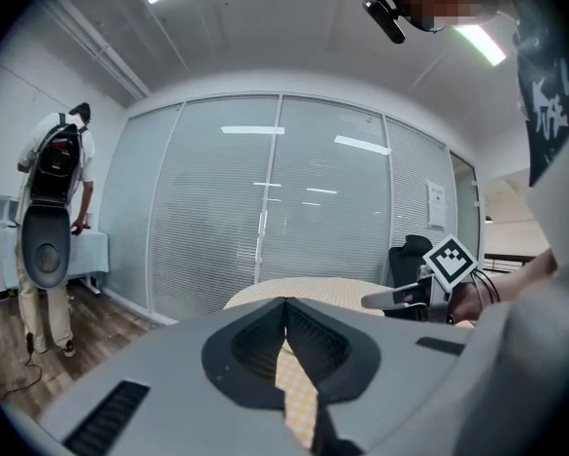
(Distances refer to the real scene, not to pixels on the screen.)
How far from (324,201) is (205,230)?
98.8 centimetres

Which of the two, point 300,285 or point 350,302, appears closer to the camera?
point 350,302

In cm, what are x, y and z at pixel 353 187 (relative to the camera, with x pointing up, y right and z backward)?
(34.1, 58.2, -114.5)

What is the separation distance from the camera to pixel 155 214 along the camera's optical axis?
42.78 inches

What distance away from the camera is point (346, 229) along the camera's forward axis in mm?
1128

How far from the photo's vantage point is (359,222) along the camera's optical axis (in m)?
1.132

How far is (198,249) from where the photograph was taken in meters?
1.085

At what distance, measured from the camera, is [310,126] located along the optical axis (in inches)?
45.90

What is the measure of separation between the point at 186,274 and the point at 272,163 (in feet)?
3.857

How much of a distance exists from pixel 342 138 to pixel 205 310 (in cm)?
193.5

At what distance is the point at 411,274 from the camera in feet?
3.085

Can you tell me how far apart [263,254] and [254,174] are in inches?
25.19

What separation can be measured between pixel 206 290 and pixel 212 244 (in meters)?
0.390

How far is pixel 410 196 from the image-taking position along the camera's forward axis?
114.5 cm

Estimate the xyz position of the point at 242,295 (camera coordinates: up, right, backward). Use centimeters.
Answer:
(-28.9, -18.0, -58.5)

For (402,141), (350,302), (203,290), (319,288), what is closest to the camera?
(350,302)

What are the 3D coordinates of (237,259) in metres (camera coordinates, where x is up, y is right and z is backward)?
(-0.243, -0.364, -1.093)

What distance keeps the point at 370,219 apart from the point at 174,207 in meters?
1.690

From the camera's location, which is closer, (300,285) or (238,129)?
(300,285)

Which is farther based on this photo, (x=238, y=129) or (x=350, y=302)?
(x=238, y=129)

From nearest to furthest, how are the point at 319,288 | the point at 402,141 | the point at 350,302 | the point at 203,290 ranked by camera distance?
1. the point at 350,302
2. the point at 319,288
3. the point at 203,290
4. the point at 402,141

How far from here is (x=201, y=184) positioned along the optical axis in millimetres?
1114

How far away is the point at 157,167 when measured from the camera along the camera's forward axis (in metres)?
1.109
